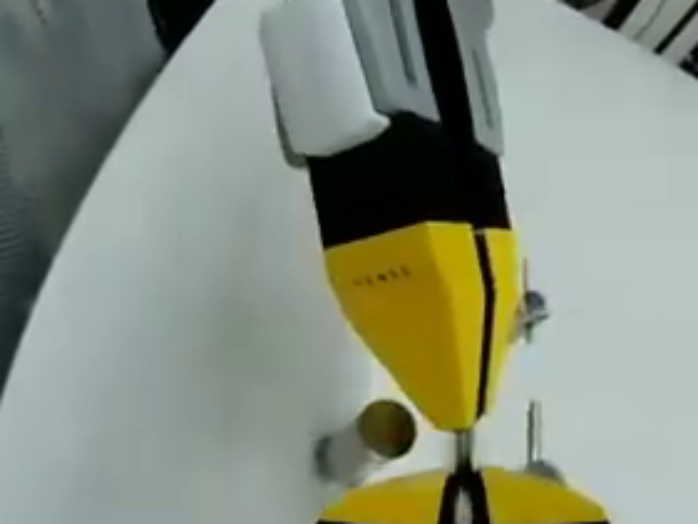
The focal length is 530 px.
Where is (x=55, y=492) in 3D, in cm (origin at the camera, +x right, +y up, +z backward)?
(-12.0, -8.9, -17.0)

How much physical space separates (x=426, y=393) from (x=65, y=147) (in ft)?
0.76

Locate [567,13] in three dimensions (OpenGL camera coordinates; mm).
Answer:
(226, 269, -484)

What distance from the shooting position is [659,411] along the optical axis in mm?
260

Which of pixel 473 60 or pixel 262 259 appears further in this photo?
pixel 262 259

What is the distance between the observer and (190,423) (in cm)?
20.1

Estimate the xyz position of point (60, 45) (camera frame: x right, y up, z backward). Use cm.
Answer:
(-15.4, 10.6, -22.5)

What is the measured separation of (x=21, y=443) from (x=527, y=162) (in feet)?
1.09

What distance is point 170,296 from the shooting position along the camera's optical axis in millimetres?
225

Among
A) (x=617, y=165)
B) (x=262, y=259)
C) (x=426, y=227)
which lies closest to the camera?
(x=426, y=227)

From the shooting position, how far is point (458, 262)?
101 millimetres

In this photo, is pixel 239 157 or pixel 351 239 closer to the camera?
pixel 351 239

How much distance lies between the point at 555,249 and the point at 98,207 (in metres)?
0.26

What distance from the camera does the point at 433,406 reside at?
4.22 inches

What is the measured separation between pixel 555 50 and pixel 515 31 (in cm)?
4.3

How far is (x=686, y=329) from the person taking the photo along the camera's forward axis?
0.978 feet

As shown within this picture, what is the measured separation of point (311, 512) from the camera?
0.641 feet

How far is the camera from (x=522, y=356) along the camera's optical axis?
0.841ft

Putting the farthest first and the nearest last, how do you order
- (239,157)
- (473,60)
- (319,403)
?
(239,157), (319,403), (473,60)

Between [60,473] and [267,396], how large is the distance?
0.10 m

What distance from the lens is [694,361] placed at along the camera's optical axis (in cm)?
28.6

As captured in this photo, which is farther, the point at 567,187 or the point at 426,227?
the point at 567,187

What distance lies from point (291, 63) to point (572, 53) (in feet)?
1.43
